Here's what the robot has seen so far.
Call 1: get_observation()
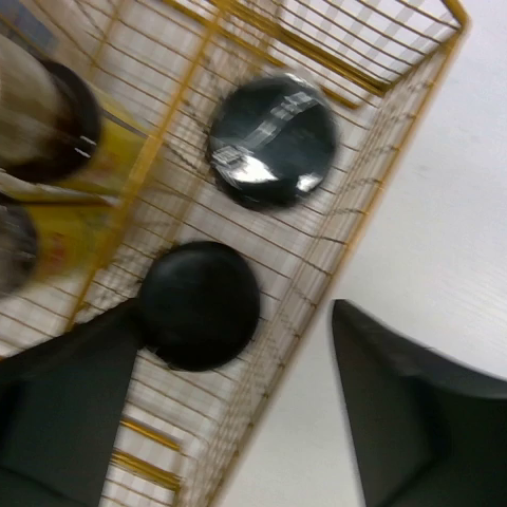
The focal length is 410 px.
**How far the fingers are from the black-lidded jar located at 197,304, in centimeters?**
approximately 2.5 cm

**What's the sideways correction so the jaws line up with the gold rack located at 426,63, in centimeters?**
8.2 cm to the right

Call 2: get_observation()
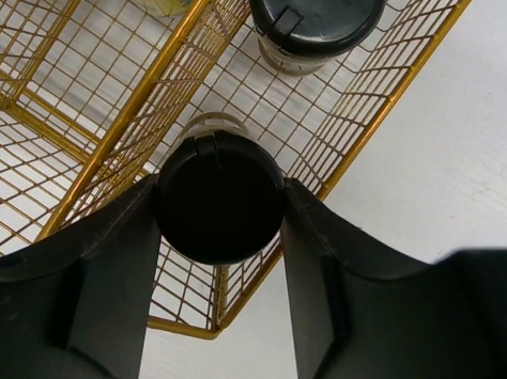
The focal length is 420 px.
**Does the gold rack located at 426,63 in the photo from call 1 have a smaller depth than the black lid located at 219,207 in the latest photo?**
no

